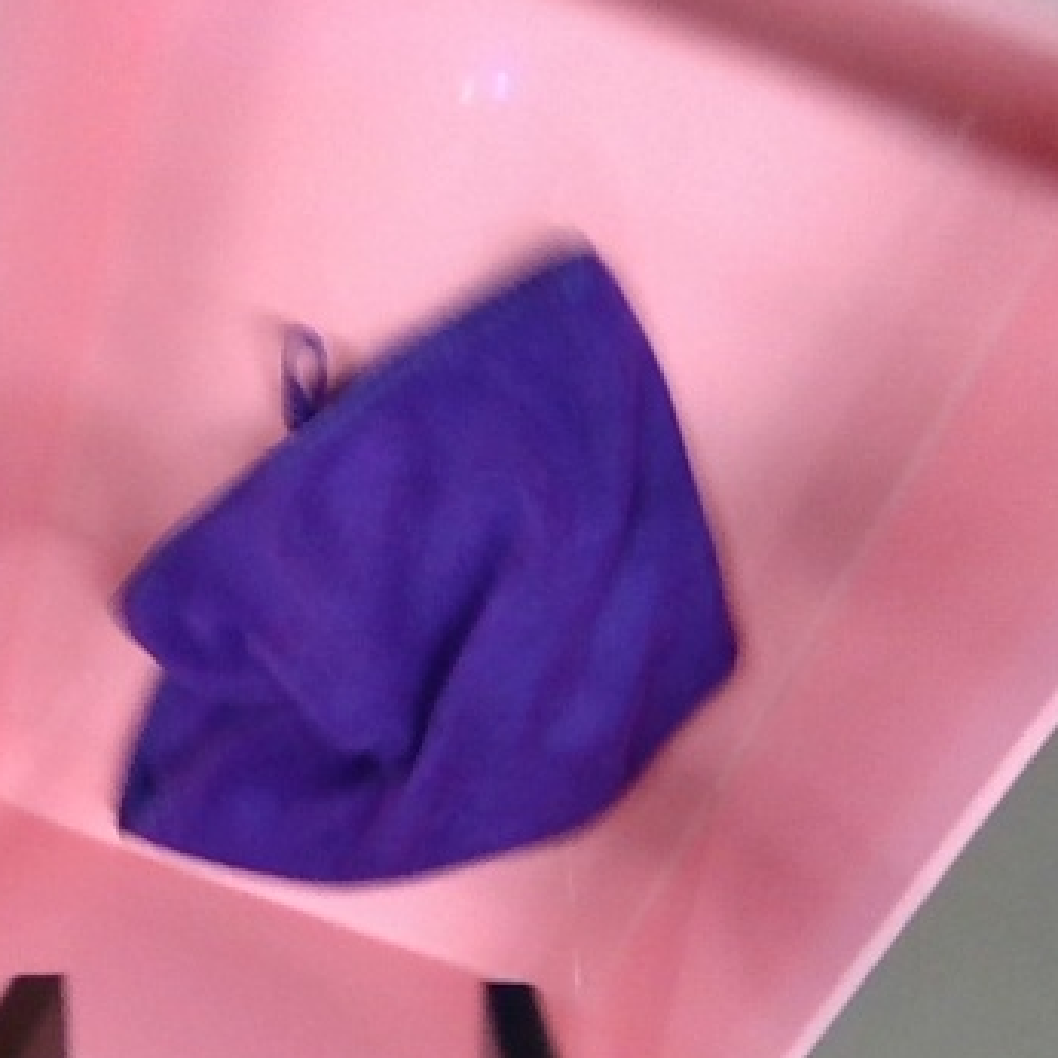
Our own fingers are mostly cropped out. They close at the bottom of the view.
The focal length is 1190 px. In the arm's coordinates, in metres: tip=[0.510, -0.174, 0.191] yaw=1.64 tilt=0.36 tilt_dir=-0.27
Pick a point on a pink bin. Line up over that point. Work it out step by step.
Pink bin: at (967, 236)
Going straight down, the gripper lands at: (393, 539)
Gap right in the image ≈ 0.140 m
Gap up in the image ≈ 0.080 m
Image right, in the arm's axes = (cos(yaw), sin(yaw)) = (cos(1.64), sin(1.64)) = (-0.069, 0.998)
Image up, in the arm's axes = (-sin(yaw), cos(yaw)) = (-0.998, -0.069)
Move = gap right × image right + gap up × image up = 0.140 × (-0.069, 0.998) + 0.080 × (-0.998, -0.069) = (-0.090, 0.134) m
Goal = tip + move = (0.510, -0.174) + (-0.090, 0.134) = (0.420, -0.040) m
Distance to move = √((-0.090)² + 0.134²) = 0.161 m
Already lined up (within 0.02 m)? 0.161 ≥ 0.02, so no
